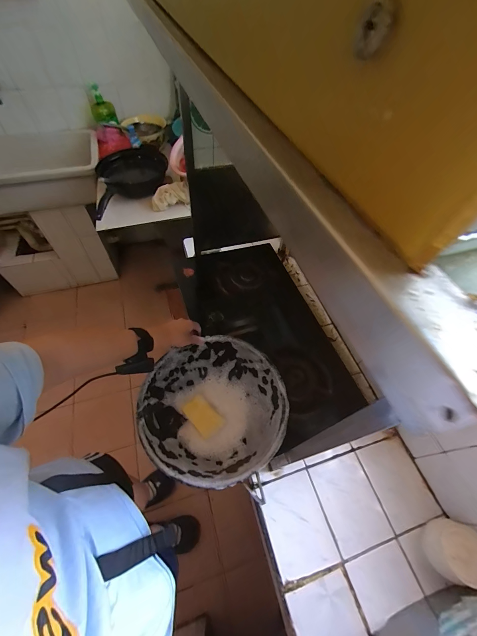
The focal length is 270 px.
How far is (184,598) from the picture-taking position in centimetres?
98.4

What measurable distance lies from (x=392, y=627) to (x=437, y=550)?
176 mm

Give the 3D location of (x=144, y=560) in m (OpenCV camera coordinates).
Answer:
(-0.154, 0.399, 0.437)

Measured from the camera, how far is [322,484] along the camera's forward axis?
2.288 feet

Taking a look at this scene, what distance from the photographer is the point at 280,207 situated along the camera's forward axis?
3.354ft

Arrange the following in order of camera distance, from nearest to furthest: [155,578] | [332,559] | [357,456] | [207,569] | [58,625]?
[58,625]
[155,578]
[332,559]
[357,456]
[207,569]

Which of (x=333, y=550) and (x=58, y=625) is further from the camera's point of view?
(x=333, y=550)

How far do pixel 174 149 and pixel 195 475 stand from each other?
115.7 cm

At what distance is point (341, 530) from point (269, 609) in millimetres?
580

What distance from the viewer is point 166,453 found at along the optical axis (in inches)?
22.38

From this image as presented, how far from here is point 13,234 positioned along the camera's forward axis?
1.469 metres

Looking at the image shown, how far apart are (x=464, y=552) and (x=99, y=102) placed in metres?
2.088

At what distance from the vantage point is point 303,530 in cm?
63.5

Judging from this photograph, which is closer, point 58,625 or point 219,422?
point 58,625

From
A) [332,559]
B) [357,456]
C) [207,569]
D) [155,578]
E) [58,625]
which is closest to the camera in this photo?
[58,625]

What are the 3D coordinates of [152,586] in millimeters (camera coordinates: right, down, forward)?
(-132, 415, 411)

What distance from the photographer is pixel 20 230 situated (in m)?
1.515

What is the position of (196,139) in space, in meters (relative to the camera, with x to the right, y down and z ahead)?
(-0.110, -0.467, 0.697)

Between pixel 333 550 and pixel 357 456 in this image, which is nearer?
pixel 333 550

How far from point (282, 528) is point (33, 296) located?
1.837m

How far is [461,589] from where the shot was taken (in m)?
0.556

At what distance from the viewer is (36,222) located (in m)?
1.385

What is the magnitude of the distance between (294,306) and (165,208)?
745 mm
